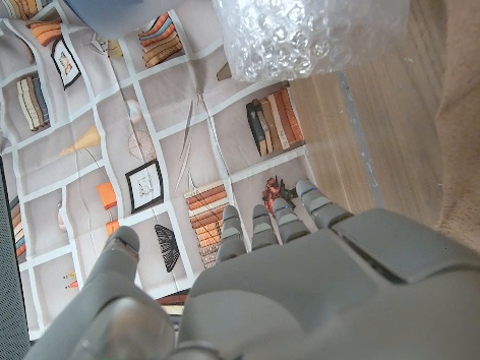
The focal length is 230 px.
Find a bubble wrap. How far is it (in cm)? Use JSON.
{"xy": [293, 39], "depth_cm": 12.4}
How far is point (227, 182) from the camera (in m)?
0.56
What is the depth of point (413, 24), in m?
0.15
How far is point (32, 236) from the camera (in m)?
0.66
